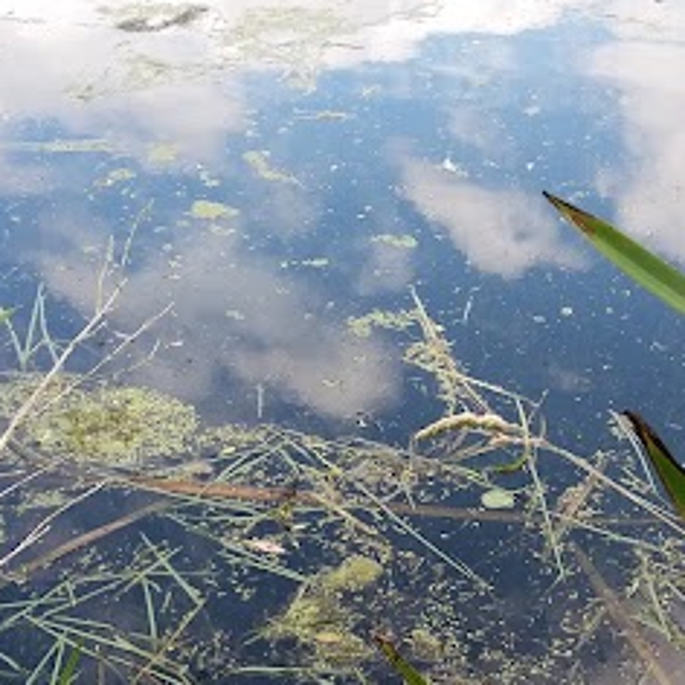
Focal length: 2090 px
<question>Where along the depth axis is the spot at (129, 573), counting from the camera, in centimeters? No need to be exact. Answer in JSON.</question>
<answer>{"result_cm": 269}</answer>
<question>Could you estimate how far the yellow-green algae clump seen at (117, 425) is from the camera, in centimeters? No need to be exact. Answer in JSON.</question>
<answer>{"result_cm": 305}</answer>
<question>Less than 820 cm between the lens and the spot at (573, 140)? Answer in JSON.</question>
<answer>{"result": true}</answer>
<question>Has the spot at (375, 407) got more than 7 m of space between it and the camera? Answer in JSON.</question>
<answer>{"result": false}</answer>
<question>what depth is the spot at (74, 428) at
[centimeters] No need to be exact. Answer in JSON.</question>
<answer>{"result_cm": 304}</answer>
